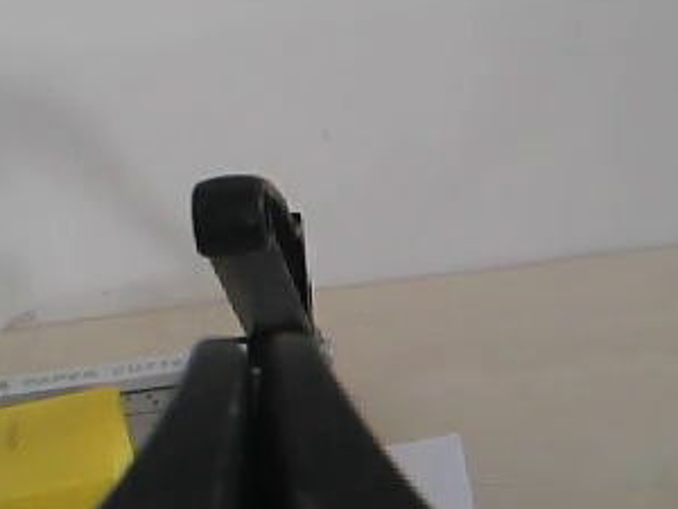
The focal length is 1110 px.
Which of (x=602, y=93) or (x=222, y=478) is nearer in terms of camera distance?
(x=222, y=478)

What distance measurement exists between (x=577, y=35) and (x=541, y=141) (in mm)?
66

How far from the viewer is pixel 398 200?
67.4cm

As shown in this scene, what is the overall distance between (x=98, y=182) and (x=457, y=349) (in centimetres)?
23.5

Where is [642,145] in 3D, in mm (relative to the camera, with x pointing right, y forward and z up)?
(176, 659, 64)

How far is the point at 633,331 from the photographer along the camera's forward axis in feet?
1.996

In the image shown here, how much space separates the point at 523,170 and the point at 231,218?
1.445ft

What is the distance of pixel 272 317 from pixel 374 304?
0.376 metres

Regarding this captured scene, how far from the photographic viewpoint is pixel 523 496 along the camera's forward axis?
19.75 inches

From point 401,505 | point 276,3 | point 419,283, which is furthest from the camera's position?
point 419,283

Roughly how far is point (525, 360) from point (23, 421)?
276 mm

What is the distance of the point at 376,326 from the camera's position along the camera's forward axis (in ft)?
2.128

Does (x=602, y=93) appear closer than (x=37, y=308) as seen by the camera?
Yes

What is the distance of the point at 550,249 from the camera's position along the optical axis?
0.690 metres

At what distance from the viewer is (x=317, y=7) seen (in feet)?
2.031

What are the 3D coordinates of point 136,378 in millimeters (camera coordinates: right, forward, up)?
(-99, 549, -60)

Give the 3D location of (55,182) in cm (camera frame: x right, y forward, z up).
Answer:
(-17.2, 66.7, 4.3)

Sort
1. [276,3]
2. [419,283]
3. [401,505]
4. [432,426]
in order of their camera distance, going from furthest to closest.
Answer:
1. [419,283]
2. [276,3]
3. [432,426]
4. [401,505]

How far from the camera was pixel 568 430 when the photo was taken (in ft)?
1.765

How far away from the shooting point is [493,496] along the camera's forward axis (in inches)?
19.79

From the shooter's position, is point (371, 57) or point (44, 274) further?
point (44, 274)

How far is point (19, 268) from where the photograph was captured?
0.693 metres

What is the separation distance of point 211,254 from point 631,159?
0.459 metres
